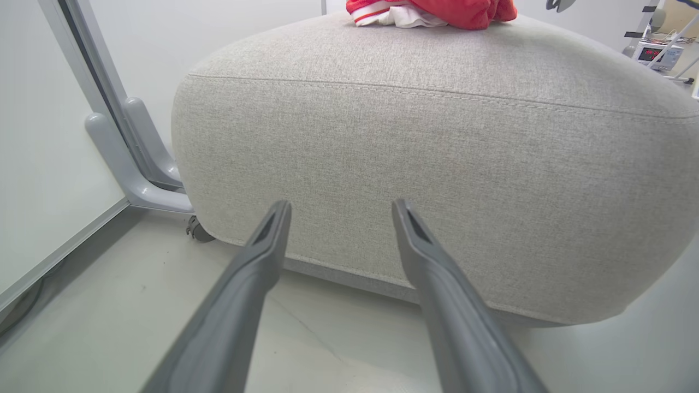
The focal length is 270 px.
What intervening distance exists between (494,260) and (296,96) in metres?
0.240

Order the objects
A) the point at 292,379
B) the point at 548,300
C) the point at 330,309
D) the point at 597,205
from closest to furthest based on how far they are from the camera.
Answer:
the point at 597,205 < the point at 548,300 < the point at 292,379 < the point at 330,309

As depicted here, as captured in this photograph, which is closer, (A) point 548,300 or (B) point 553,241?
(B) point 553,241

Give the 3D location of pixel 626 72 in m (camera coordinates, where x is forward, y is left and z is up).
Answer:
(0.209, -0.228, 0.095)

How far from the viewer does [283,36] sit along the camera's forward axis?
11.95 inches

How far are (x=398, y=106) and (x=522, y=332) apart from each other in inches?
14.89

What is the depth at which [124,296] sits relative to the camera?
17.00 inches

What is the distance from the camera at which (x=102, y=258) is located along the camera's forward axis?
0.491 meters

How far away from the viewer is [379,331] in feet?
1.289

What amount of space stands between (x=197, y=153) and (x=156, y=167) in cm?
36.6

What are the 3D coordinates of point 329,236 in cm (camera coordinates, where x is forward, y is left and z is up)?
(30.2, 2.3, -5.5)

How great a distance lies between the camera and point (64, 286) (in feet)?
1.447

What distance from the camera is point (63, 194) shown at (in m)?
0.409

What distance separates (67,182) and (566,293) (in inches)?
27.47

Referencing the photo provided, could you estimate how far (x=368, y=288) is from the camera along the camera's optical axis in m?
0.375

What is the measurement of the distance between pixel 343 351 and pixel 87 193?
0.504 meters

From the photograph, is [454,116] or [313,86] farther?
[313,86]

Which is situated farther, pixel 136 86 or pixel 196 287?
pixel 136 86

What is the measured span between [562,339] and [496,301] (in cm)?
18.9

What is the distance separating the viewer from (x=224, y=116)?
267 millimetres

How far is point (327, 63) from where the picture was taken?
0.814 ft

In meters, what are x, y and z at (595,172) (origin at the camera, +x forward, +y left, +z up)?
(0.194, -0.183, 0.011)

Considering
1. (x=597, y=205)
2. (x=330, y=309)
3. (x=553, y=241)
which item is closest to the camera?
(x=597, y=205)
